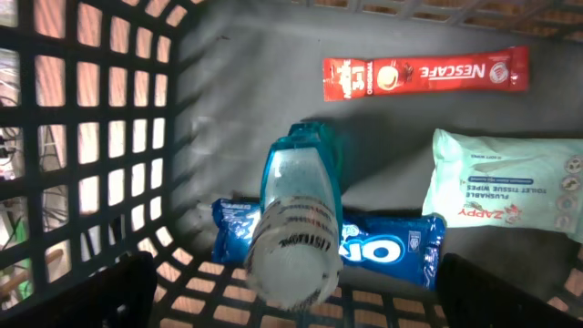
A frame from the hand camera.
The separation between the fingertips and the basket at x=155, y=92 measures 20.1 centimeters.
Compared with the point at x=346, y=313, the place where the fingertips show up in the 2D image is higher.
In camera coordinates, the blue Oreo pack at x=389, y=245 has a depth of 24.5 centimeters.
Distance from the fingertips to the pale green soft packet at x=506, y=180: 22.0 centimeters.
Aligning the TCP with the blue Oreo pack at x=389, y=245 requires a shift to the right.
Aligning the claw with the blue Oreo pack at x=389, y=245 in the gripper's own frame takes 8.0 centimeters to the right and 9.6 centimeters down.
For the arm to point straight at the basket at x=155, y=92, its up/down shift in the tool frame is 2.0 centimeters up.
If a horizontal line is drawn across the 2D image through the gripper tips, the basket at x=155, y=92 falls above it.
